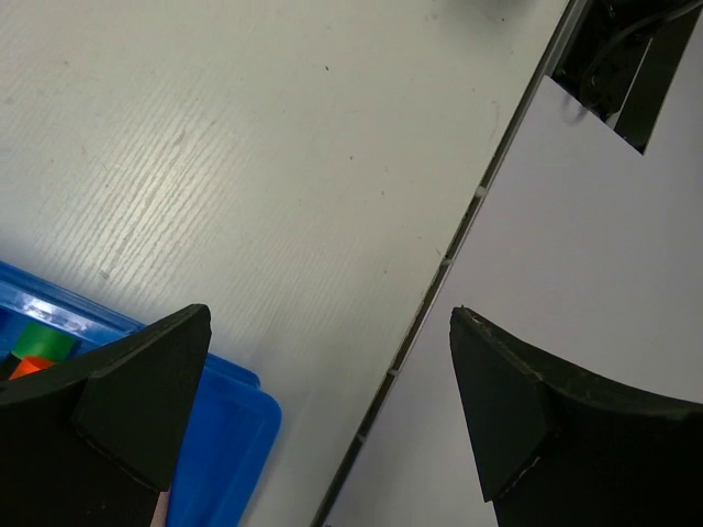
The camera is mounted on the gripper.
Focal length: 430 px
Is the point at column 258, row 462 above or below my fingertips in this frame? below
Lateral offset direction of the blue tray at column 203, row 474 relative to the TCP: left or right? left
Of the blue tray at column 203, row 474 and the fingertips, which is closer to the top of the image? the fingertips
